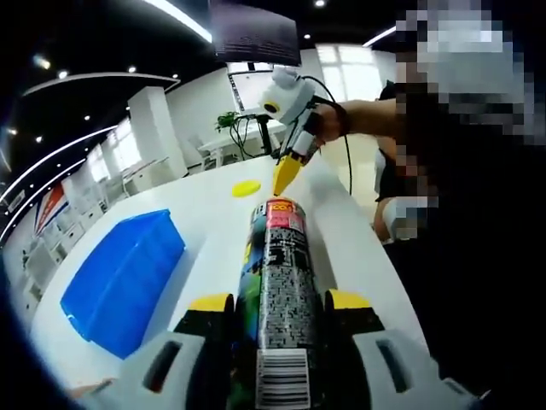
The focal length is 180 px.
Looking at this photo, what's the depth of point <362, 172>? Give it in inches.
84.8 inches from the camera.
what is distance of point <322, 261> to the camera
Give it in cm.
Its depth is about 20.0 centimeters.
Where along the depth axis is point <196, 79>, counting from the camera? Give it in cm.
Somewhere near 347.2 centimeters.
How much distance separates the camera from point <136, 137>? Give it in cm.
I'd say 318.6 centimeters.
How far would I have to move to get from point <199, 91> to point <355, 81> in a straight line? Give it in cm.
Straight line: 395.5 centimeters.
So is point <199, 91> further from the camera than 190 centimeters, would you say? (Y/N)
Y
